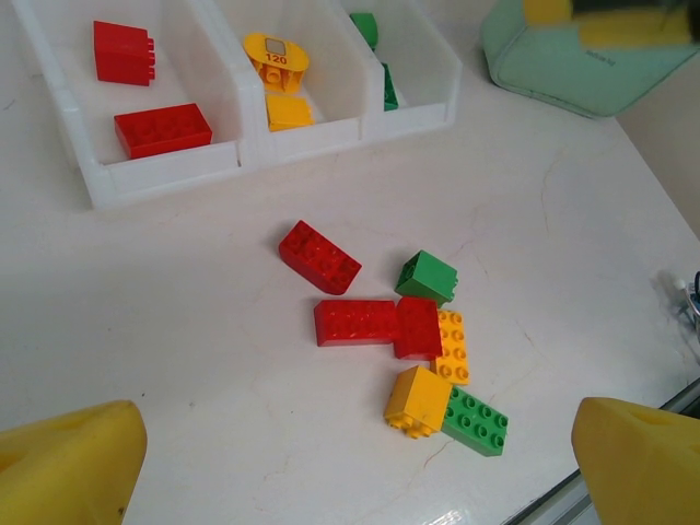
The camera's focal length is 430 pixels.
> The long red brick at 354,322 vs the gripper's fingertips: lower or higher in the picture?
Higher.
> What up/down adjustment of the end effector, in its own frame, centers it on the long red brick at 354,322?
111 millimeters down.
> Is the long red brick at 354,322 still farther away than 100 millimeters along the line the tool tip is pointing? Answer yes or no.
Yes.
